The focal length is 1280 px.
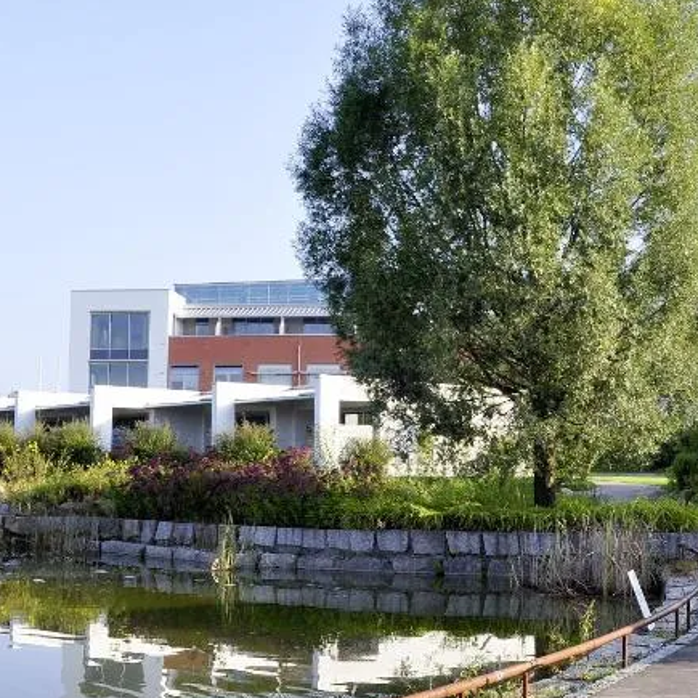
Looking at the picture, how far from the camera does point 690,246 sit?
827 inches

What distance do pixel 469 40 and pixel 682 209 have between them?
4.60 meters

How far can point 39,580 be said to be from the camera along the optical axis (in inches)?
864

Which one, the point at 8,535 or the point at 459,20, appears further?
the point at 8,535

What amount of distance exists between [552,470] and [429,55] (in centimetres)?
738

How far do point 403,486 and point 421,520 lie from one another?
1992mm

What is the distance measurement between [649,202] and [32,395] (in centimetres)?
2675

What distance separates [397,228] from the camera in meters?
22.1

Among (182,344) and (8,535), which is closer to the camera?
(8,535)

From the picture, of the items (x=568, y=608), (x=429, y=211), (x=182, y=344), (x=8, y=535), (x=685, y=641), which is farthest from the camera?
(x=182, y=344)

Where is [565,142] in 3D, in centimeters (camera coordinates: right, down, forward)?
(348, -332, 2052)

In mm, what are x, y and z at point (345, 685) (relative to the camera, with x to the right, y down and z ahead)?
(-31, 3210, 12260)

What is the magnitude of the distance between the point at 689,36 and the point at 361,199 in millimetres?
6352

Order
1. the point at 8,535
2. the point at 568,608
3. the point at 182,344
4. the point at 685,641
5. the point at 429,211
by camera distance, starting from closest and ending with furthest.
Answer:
the point at 685,641, the point at 568,608, the point at 429,211, the point at 8,535, the point at 182,344

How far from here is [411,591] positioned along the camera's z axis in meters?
20.2

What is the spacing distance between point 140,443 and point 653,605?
66.3 feet

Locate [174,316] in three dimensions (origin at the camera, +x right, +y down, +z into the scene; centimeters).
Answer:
(-877, -161, 6409)

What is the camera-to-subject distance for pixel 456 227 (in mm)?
20764

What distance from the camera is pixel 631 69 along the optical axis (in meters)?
21.7

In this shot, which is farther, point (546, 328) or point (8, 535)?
point (8, 535)

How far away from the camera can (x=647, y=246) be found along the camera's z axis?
21347 mm

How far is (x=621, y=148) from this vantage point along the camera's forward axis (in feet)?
66.6

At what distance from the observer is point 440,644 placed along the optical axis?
48.7ft
